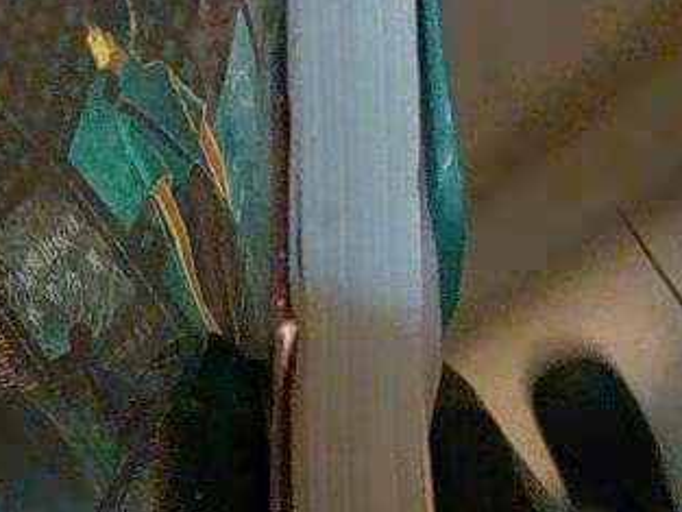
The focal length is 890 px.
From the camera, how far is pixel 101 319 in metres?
0.12

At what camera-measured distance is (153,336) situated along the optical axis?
11.2 cm

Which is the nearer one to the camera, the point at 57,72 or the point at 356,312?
the point at 356,312

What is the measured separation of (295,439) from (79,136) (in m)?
0.06

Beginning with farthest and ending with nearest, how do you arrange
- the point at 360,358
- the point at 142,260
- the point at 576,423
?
the point at 576,423 → the point at 142,260 → the point at 360,358

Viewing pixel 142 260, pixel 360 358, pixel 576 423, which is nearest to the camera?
pixel 360 358

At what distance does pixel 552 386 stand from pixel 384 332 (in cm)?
60.6

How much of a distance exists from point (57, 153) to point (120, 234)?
1.5cm

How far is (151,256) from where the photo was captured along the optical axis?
0.362 ft

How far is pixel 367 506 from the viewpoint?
0.07 m

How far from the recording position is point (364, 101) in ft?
0.24

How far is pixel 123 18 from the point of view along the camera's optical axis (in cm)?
10.7

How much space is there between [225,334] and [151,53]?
1.54 inches

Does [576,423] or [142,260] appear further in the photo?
[576,423]

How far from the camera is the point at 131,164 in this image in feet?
0.36

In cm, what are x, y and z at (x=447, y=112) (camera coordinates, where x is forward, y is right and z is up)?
(7.5, 0.9, 1.2)

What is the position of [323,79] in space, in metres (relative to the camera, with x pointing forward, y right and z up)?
(0.072, -0.002, 0.014)

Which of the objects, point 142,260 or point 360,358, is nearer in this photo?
point 360,358

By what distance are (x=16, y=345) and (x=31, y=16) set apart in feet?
0.15

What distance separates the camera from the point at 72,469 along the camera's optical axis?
123mm

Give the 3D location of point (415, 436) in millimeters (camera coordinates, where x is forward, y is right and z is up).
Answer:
(69, 6, -14)

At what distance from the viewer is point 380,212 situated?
72mm

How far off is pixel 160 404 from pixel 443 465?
0.079 ft
